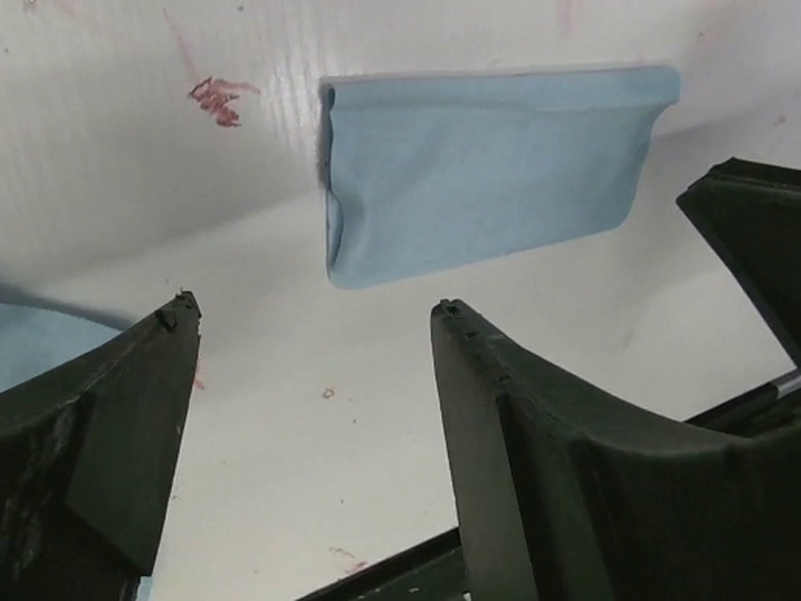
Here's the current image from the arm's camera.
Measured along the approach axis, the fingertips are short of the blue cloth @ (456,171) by 66 millimeters.
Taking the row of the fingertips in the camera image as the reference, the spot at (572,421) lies below it.
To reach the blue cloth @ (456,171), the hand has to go right.
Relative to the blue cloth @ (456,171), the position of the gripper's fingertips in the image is lower.
